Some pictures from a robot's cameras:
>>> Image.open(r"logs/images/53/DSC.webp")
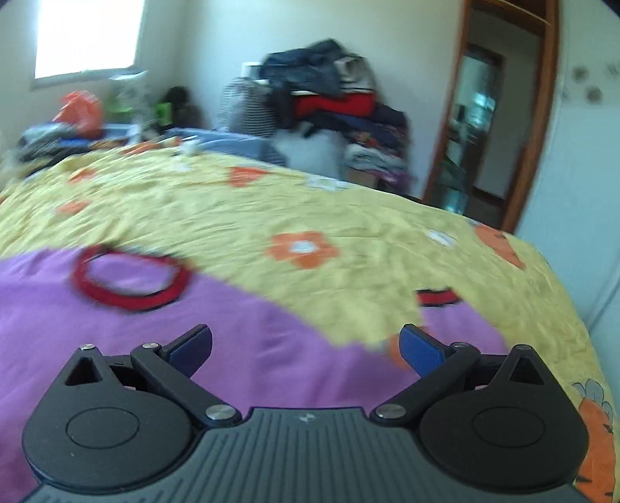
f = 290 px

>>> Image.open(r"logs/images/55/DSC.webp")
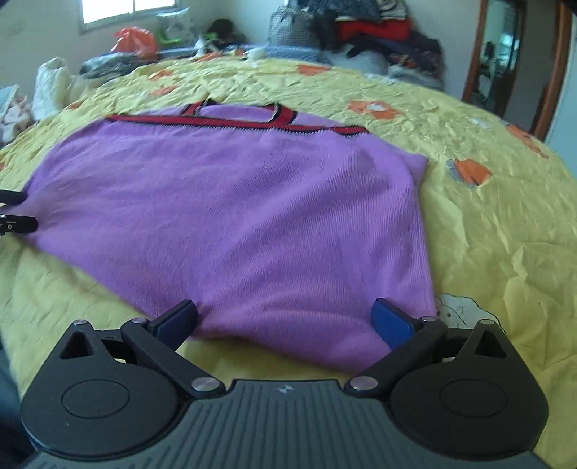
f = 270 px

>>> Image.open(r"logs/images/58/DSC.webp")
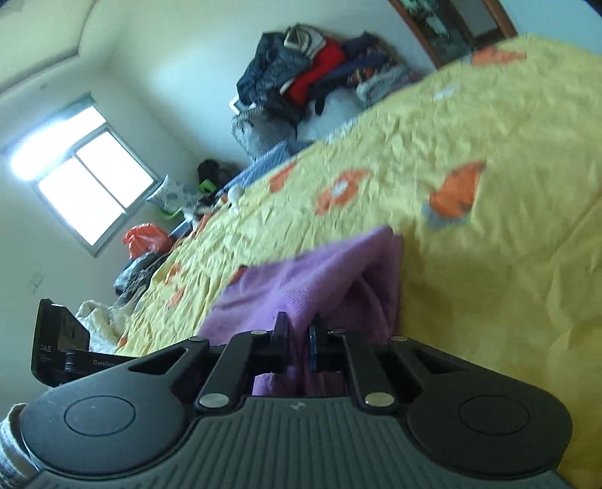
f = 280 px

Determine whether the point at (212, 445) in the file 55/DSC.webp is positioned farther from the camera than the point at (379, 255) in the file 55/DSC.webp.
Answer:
no
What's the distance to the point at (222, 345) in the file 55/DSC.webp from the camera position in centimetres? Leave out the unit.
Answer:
13
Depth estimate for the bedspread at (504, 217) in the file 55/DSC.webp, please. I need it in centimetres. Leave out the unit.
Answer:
21
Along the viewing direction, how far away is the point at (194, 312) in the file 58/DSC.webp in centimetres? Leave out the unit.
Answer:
47
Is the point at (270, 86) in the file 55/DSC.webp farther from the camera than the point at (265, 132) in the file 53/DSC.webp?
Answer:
no
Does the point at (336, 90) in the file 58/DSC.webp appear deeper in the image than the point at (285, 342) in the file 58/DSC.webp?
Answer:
yes
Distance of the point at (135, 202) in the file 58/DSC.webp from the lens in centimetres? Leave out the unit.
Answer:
237
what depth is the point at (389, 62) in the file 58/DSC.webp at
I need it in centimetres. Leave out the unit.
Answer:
157
